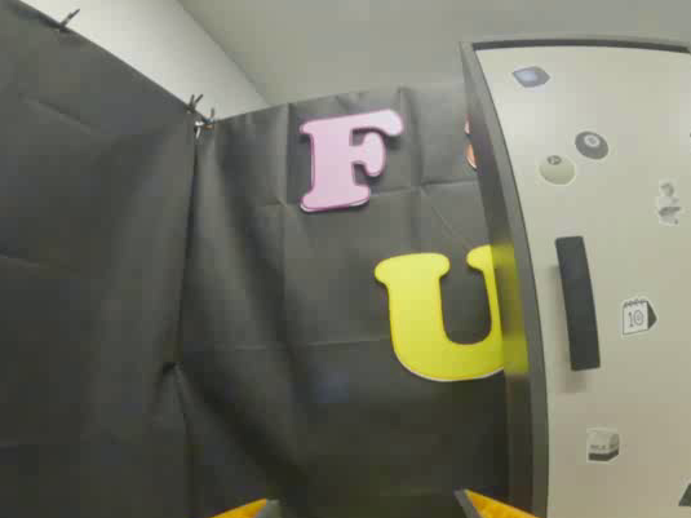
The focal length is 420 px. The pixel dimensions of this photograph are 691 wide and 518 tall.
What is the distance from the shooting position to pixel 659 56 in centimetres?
46.7

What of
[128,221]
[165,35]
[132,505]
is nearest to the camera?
[132,505]

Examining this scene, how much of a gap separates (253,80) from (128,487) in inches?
135.71

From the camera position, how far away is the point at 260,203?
1402 millimetres

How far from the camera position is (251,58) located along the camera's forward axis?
290.7cm

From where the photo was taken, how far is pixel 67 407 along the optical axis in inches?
31.71

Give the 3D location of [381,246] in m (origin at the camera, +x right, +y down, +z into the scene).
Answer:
(0.106, -0.044, 1.211)

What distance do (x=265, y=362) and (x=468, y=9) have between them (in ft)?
8.450

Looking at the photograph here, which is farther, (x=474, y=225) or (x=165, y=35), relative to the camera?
(x=165, y=35)

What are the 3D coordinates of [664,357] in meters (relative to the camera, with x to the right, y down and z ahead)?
(0.376, 0.122, 0.367)

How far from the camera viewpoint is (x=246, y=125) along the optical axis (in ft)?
5.058

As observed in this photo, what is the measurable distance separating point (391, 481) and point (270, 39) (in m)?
3.190

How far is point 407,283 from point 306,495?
2.512 ft

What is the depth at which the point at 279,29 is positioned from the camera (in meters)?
2.591

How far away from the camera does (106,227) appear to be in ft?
3.540

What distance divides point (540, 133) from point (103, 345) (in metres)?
1.156

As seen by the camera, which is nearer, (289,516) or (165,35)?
(289,516)

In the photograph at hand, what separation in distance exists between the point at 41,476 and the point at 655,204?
131.7cm

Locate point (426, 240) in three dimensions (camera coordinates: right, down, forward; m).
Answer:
(0.233, -0.061, 1.171)

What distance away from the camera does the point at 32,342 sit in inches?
30.07

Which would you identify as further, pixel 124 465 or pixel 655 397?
pixel 124 465

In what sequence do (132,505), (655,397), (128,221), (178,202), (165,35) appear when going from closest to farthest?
(655,397) → (132,505) → (128,221) → (178,202) → (165,35)

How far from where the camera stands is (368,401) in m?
1.054
